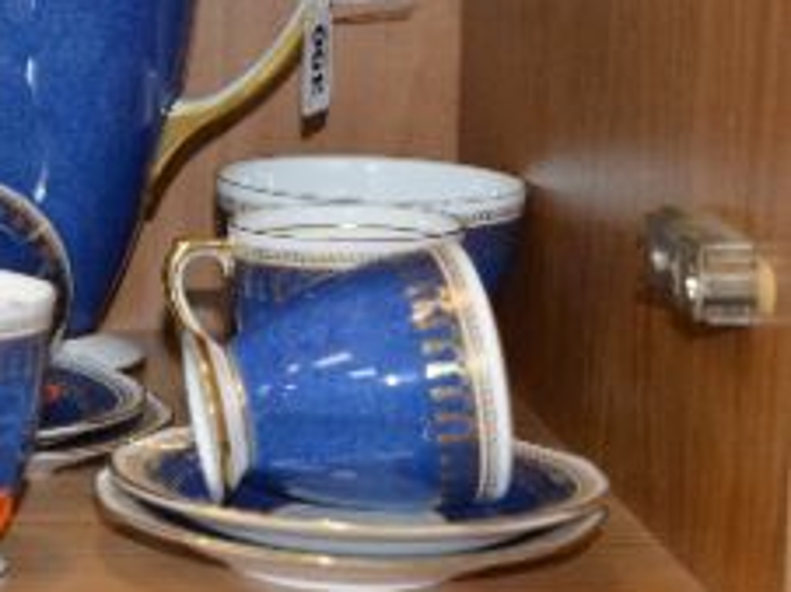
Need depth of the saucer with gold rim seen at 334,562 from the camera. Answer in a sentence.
The saucer with gold rim seen at 334,562 sits about 0.985 m away.
